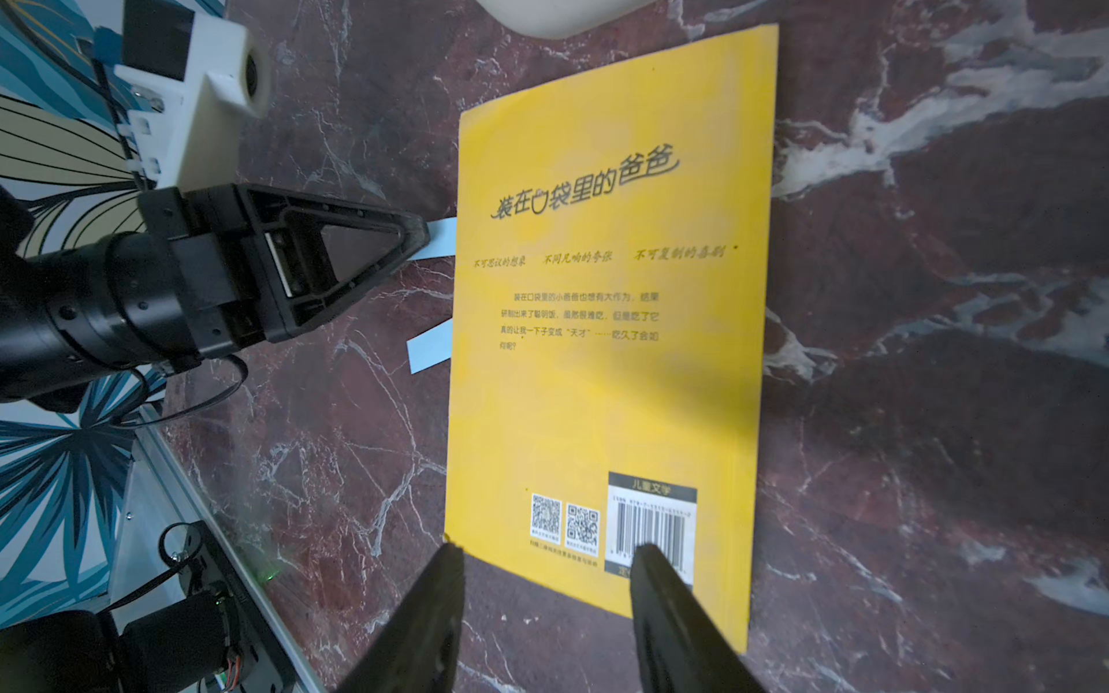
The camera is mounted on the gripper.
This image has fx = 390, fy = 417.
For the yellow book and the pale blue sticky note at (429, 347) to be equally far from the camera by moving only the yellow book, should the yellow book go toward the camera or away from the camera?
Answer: away from the camera
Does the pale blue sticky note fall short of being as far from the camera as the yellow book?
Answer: no
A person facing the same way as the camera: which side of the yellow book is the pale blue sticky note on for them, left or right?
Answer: left
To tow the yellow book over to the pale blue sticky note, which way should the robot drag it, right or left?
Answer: left
